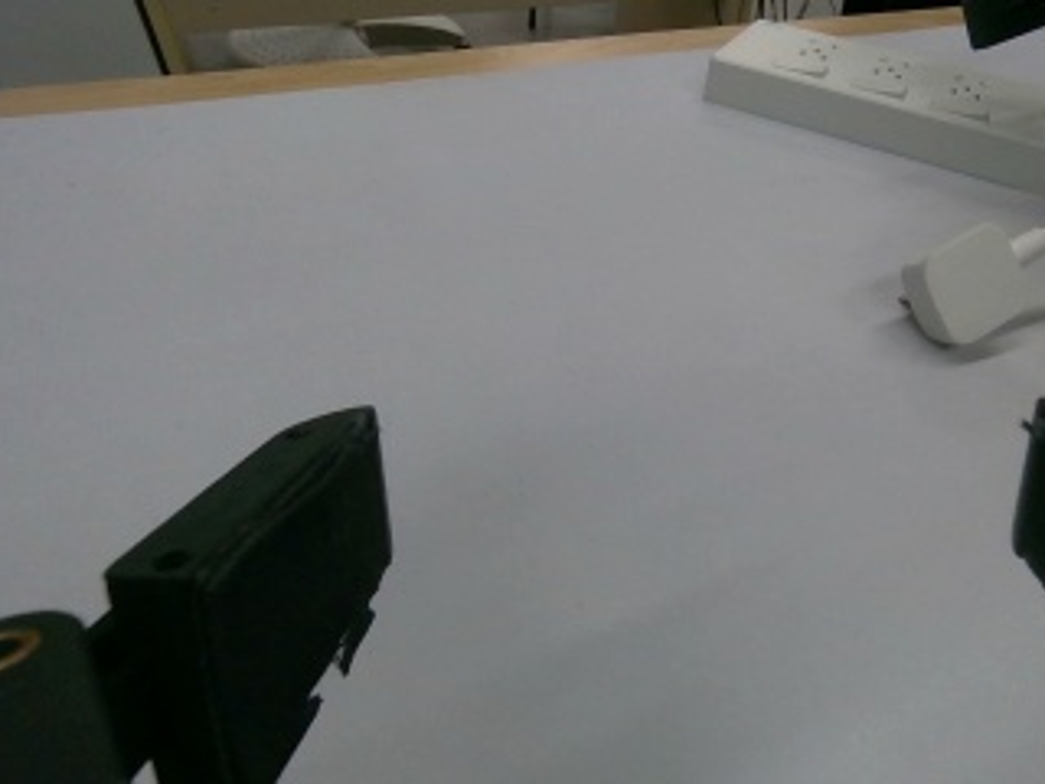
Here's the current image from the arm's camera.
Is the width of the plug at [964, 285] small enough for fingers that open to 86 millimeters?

yes

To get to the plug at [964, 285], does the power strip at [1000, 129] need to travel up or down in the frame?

down

